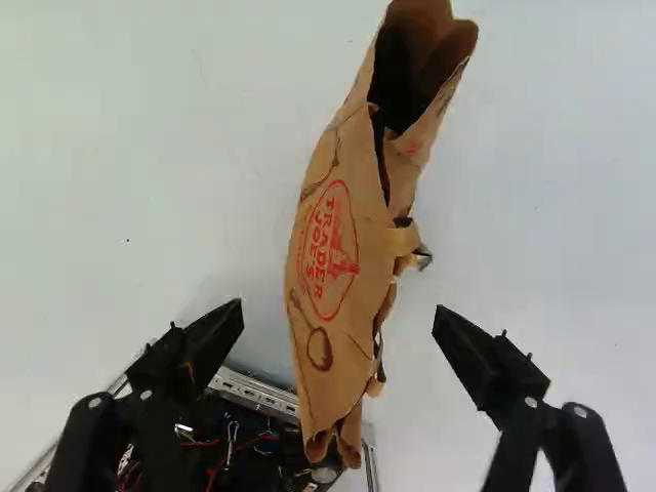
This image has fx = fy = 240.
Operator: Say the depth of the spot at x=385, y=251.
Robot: Looks like 6.7 inches.
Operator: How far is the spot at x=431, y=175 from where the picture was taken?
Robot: Close to 18.1 inches.
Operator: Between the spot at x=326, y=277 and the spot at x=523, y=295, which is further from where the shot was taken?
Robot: The more distant is the spot at x=523, y=295.
